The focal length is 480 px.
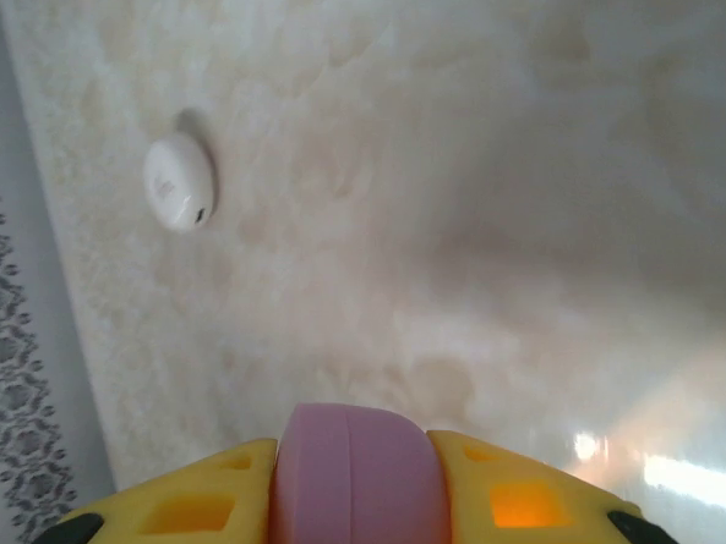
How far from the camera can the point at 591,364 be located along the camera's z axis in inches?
4.84

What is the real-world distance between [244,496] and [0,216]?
63.2 centimetres

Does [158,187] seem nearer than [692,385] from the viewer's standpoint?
No

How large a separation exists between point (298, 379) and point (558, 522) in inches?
6.59

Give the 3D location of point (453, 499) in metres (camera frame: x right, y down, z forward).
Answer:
(0.013, 0.034, 0.071)

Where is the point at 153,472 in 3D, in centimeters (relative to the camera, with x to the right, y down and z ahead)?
(-19.7, 18.9, 44.2)

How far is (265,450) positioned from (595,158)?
96 millimetres

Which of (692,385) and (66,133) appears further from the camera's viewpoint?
(66,133)

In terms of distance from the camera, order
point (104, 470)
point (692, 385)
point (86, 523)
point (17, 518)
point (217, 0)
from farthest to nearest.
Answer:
point (104, 470) → point (17, 518) → point (217, 0) → point (692, 385) → point (86, 523)

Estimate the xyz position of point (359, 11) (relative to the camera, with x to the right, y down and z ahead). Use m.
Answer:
(-0.001, -0.082, 0.152)

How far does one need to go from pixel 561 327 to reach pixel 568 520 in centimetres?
6.7

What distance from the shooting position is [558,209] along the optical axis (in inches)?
4.75

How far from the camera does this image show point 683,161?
10.0cm

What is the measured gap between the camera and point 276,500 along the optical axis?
2.80 inches

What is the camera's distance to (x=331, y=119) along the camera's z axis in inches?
6.76

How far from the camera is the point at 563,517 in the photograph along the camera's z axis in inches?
2.70

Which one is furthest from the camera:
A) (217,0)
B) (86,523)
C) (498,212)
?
(217,0)

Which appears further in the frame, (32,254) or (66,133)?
(32,254)

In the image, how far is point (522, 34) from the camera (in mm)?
118

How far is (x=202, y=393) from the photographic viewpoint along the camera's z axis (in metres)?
0.312

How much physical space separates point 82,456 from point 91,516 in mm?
672

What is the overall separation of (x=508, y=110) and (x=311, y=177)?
0.084 m

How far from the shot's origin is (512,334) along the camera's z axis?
13.8cm
